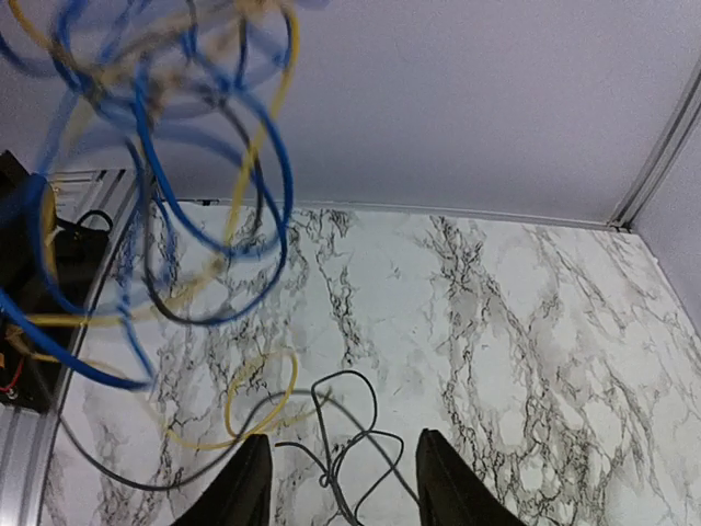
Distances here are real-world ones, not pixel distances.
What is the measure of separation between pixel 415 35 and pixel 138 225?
354 millimetres

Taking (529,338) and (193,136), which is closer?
(529,338)

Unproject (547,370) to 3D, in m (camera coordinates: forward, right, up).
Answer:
(0.297, 0.186, -0.100)

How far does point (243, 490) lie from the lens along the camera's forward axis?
2.69 inches

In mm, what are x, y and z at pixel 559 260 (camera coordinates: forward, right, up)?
(399, 258, 0)

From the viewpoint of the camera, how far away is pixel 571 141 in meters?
0.431

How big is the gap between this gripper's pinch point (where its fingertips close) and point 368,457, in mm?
170

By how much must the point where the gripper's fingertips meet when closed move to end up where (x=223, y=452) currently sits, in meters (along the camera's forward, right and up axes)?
(0.135, -0.082, -0.081)

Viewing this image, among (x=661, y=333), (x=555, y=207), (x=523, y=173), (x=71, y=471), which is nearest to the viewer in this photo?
(x=71, y=471)

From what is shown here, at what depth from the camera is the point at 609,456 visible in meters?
0.240

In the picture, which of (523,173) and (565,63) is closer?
(565,63)

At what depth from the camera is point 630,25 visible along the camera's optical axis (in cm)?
30.1

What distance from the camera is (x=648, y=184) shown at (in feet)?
1.482

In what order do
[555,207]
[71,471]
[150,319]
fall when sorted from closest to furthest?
1. [71,471]
2. [150,319]
3. [555,207]

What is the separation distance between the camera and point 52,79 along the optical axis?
12.93 inches

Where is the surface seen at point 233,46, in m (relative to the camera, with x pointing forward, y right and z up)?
(0.335, -0.111, 0.219)

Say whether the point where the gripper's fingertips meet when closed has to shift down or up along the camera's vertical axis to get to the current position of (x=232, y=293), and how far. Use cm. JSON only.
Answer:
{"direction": "up", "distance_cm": 2.3}

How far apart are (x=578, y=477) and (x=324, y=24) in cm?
47.1

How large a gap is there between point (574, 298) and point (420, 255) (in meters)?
0.184

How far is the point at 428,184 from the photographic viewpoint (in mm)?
482

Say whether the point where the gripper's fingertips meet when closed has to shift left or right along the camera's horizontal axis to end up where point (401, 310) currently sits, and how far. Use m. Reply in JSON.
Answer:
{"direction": "right", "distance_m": 0.051}

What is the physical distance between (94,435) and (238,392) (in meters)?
0.119

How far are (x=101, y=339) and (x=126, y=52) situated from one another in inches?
11.63

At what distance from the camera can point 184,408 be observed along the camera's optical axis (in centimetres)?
24.6

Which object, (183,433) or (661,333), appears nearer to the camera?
(183,433)

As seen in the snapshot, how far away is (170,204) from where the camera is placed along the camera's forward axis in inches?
15.39

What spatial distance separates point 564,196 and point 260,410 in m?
0.512
